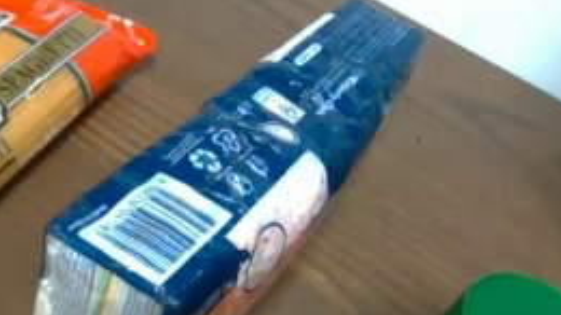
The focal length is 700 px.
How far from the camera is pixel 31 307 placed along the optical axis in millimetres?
266

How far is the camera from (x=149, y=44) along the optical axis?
15.78 inches

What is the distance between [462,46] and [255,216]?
1.354 ft

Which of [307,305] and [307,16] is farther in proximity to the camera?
[307,16]

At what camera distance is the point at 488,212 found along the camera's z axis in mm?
435

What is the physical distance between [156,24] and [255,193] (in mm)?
241

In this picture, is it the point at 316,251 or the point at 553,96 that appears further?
the point at 553,96

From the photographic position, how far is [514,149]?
507 millimetres

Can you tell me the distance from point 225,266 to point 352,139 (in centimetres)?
11.6

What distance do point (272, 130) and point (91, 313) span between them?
0.11 metres

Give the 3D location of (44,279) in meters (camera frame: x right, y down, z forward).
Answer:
(-0.076, 0.039, 0.217)

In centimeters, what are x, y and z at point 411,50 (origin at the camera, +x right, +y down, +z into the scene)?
(7.0, -5.7, 39.6)

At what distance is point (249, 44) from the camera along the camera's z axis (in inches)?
19.05

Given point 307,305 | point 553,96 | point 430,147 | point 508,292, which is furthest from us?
point 553,96

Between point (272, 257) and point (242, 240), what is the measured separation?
0.100 feet

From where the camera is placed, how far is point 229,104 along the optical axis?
29.8 cm

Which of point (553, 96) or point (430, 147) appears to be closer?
point (430, 147)

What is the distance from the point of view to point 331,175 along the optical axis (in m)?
0.30

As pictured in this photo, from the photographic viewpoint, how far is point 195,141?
0.26m

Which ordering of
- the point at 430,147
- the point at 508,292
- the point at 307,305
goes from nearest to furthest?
the point at 508,292 < the point at 307,305 < the point at 430,147

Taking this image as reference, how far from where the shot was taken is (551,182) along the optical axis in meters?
0.49

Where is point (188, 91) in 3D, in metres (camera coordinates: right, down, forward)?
(-0.055, -0.038, 0.416)
